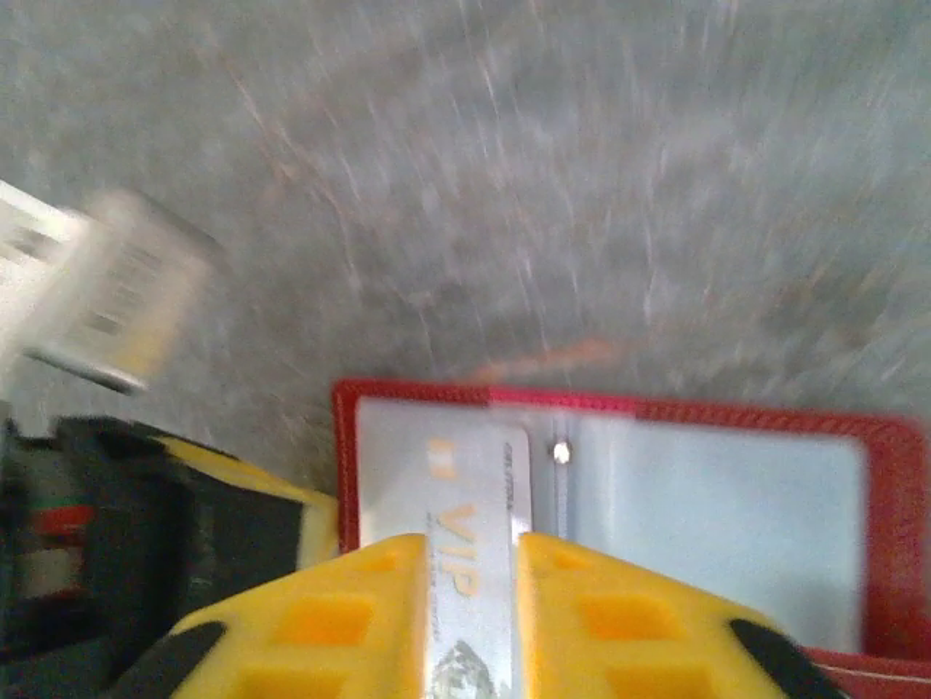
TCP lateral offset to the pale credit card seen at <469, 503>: 0.001 m to the left.
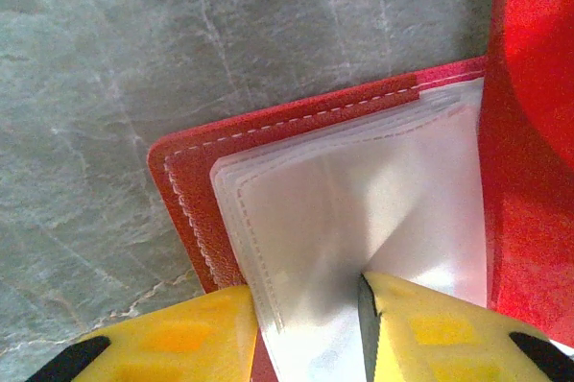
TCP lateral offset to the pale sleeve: 0.012 m to the right.
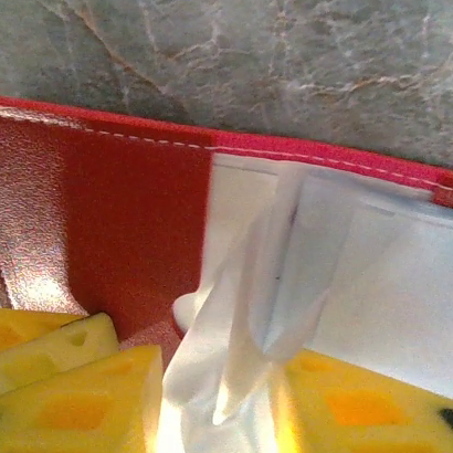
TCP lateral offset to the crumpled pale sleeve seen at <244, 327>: 0.007 m to the right.
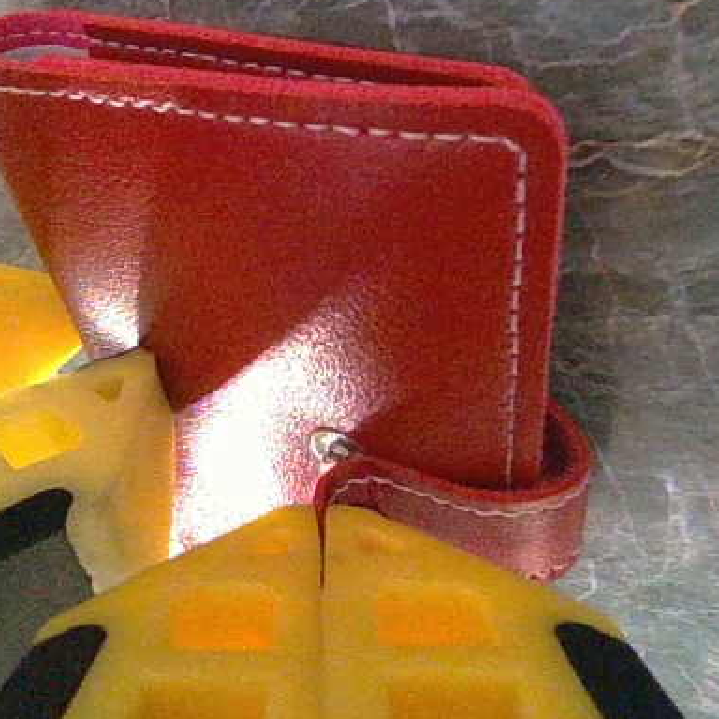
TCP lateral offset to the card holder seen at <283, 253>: 0.005 m to the left.
